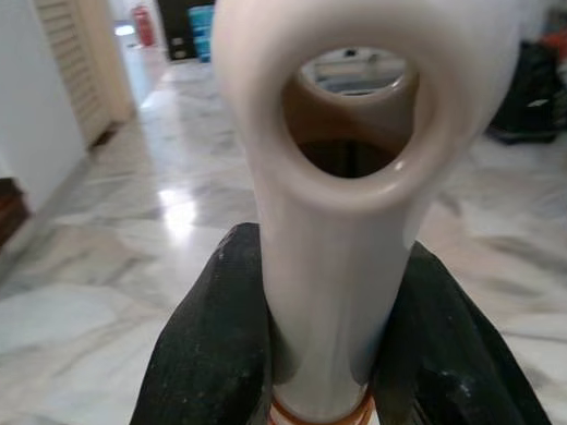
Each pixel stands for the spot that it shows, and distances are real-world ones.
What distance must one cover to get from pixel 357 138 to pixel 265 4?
0.073 ft

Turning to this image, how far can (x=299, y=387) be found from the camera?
0.078 metres

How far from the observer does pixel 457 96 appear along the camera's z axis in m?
0.061

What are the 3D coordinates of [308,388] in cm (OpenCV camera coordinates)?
(0.4, 3.1, 7.8)

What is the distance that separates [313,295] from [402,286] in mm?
19

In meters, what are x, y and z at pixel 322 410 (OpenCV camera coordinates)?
(0.007, 0.037, 0.084)

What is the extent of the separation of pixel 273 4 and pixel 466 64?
26 mm

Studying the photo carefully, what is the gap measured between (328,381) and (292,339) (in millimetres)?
14

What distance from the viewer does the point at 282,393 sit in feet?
0.259

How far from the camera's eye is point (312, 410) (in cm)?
8.3

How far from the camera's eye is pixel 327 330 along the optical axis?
0.220 feet

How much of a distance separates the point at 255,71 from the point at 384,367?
5.2 cm

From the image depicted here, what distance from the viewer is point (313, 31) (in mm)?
58

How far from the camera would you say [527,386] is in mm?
65

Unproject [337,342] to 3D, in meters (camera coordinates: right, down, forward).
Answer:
(0.008, 0.020, 0.070)

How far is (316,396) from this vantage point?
3.16 inches

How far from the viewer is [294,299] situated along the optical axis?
6.4 cm
